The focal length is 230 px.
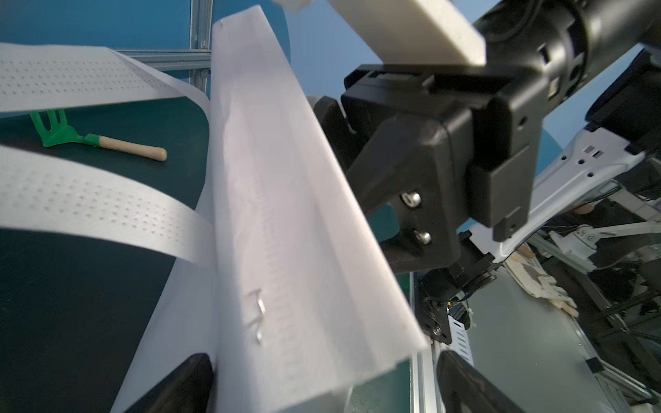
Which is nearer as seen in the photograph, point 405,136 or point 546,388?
point 405,136

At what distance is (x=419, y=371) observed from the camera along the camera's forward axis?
0.350 metres

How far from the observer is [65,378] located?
0.197 m

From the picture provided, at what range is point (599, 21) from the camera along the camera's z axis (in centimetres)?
9.1

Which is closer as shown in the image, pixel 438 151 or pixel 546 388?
pixel 438 151

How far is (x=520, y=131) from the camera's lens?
71 millimetres

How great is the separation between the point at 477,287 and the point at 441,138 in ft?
1.384

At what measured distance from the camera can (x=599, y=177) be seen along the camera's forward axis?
0.915 ft

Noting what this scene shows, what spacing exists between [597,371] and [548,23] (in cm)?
80.6

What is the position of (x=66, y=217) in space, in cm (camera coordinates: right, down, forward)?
(-8.1, -0.2, 7.2)

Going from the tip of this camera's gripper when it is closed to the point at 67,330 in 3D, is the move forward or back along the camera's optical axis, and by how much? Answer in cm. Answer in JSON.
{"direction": "forward", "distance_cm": 12.2}

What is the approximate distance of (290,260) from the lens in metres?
0.068

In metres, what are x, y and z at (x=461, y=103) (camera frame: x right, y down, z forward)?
(0.043, -0.036, 0.074)

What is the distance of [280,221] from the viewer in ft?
0.239

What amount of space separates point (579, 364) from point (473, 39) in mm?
811

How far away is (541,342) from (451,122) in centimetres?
71.6

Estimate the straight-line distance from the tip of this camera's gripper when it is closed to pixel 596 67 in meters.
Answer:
0.163

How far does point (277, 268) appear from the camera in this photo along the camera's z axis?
0.068 metres

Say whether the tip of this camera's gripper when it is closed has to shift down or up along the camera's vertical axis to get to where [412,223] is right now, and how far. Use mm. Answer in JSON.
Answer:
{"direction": "up", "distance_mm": 50}

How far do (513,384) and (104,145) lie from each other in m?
0.793

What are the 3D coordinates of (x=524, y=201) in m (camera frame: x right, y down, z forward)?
(0.075, -0.007, 0.088)

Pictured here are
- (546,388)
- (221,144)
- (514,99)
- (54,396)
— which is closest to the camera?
(514,99)

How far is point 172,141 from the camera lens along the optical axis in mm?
448

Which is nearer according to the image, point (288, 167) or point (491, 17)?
point (288, 167)

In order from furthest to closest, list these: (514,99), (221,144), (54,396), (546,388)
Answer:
(546,388) → (54,396) → (221,144) → (514,99)

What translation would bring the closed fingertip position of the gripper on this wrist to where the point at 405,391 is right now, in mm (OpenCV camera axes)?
(110, 170, 227)

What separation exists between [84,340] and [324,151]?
0.968 ft
